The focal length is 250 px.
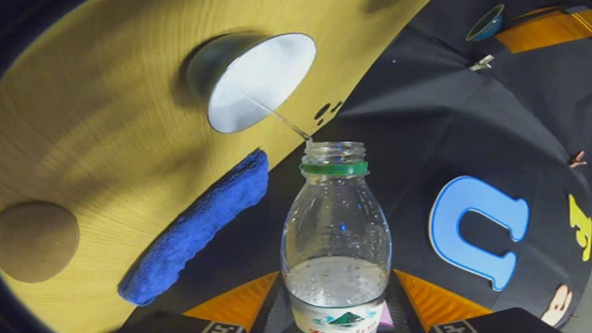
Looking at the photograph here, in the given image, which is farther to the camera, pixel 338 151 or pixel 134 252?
pixel 134 252

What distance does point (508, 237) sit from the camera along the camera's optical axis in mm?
480

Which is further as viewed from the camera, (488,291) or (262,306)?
(488,291)

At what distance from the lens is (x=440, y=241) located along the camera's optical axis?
49.3cm

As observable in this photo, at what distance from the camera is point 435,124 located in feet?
2.280

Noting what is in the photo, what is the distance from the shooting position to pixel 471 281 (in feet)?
1.363

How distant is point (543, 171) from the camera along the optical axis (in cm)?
54.1

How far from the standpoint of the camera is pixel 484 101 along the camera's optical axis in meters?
0.667

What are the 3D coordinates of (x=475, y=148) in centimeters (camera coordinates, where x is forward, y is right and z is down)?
(63.8, 54.0, -8.3)

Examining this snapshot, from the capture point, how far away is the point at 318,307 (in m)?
0.109

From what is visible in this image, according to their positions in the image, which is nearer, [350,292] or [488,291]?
[350,292]

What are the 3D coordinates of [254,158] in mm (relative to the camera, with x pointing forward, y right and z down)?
(338, -55, -13)

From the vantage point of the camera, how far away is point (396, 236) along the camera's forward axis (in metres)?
0.545

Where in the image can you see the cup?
[254, 80]

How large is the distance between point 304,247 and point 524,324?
0.107 metres

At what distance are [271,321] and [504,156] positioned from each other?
84.1 cm

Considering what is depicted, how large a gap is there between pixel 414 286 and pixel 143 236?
260 mm

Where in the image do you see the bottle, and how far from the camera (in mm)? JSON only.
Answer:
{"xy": [335, 239], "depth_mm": 112}

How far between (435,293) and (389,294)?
3.0cm
